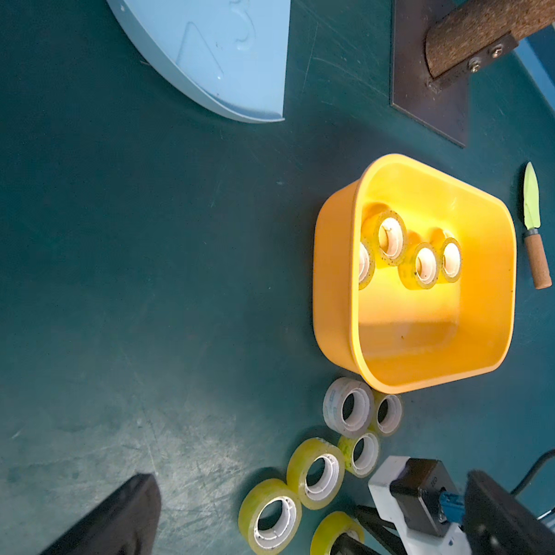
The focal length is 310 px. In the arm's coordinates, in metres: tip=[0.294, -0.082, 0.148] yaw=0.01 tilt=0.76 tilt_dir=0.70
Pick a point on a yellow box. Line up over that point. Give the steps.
Yellow box: pixel (417, 340)
Where the gripper would land: (191, 375)
Offset right in the image ≈ 0.236 m
Offset up in the image ≈ 0.001 m
Image right, in the arm's axes = (cos(yaw), sin(yaw)) = (cos(0.01), sin(0.01)) = (1.000, 0.010)
Image up, in the arm's axes = (-sin(yaw), cos(yaw)) = (-0.010, 1.000)
Move = offset right * image right + offset up * image up = 0.236 * (1.000, 0.010) + 0.001 * (-0.010, 1.000) = (0.236, 0.003) m
Goal = tip + move = (0.294, -0.082) + (0.236, 0.003) = (0.530, -0.079) m
Length of the move = sqrt(0.236^2 + 0.003^2) = 0.236 m
Lined up before the move (within 0.02 m)? 0.236 >= 0.02, so no
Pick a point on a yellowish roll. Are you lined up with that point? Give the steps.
Yellowish roll: pixel (337, 525)
Where the gripper would land: (191, 375)
Offset right in the image ≈ 0.120 m
Offset up in the image ≈ -0.140 m
Image right, in the arm's axes = (cos(yaw), sin(yaw)) = (cos(0.01), sin(0.01)) = (1.000, 0.010)
Image up, in the arm's axes = (-sin(yaw), cos(yaw)) = (-0.010, 1.000)
Move = offset right * image right + offset up * image up = 0.120 * (1.000, 0.010) + (-0.140) * (-0.010, 1.000) = (0.121, -0.139) m
Goal = tip + move = (0.294, -0.082) + (0.121, -0.139) = (0.415, -0.221) m
Length of the move = sqrt(0.121^2 + (-0.139)^2) = 0.184 m
Lined up (within 0.02 m)? 0.184 >= 0.02, so no
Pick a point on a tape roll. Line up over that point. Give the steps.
Tape roll: pixel (352, 424)
Where the gripper would land: (191, 375)
Offset right in the image ≈ 0.132 m
Offset up in the image ≈ -0.058 m
Image right, in the arm's axes = (cos(yaw), sin(yaw)) = (cos(0.01), sin(0.01)) = (1.000, 0.010)
Image up, in the arm's axes = (-sin(yaw), cos(yaw)) = (-0.010, 1.000)
Move = offset right * image right + offset up * image up = 0.132 * (1.000, 0.010) + (-0.058) * (-0.010, 1.000) = (0.133, -0.057) m
Goal = tip + move = (0.294, -0.082) + (0.133, -0.057) = (0.427, -0.139) m
Length of the move = sqrt(0.133^2 + (-0.057)^2) = 0.145 m
Lined up before the move (within 0.02 m)? 0.145 >= 0.02, so no
